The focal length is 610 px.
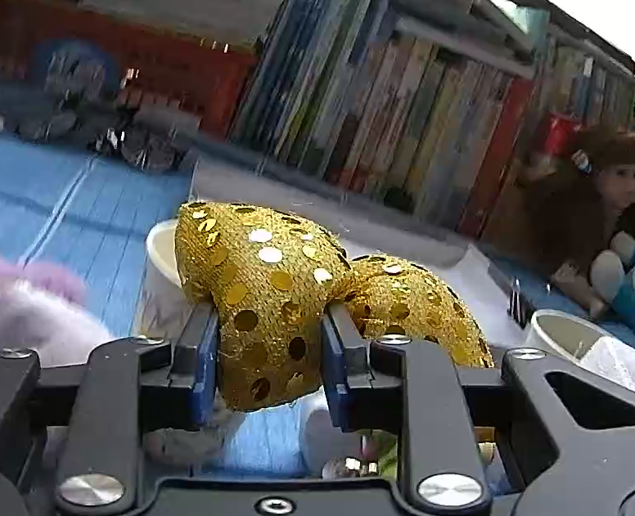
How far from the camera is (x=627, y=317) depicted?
26.37 inches

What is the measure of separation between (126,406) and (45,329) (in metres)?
0.17

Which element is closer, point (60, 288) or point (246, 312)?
point (246, 312)

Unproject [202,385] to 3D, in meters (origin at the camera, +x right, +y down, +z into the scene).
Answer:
(-0.020, 0.022, 0.104)

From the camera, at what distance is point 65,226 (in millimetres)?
406

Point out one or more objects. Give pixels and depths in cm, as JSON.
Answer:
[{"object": "drawn-on paper cup", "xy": [160, 284], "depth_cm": 22.6}, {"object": "lilac sock", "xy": [17, 305], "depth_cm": 23.0}, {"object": "gold sequin bow", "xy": [279, 280], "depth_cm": 14.6}]

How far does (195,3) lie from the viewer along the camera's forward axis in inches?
23.82

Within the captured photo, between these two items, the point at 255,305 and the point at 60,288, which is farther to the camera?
the point at 60,288

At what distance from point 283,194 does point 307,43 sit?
8.25 inches

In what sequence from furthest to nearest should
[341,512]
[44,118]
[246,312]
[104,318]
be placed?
[44,118]
[104,318]
[246,312]
[341,512]

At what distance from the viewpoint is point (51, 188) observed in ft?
1.46

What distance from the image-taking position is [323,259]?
157 mm

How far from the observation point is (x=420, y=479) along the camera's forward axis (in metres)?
0.07

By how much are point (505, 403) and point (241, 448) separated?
0.686 feet

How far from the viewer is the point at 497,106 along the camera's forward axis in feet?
2.54

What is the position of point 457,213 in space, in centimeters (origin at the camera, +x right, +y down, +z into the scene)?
(19.3, -5.8, 82.5)

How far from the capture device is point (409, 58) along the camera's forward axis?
732 mm

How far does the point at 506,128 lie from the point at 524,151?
44mm
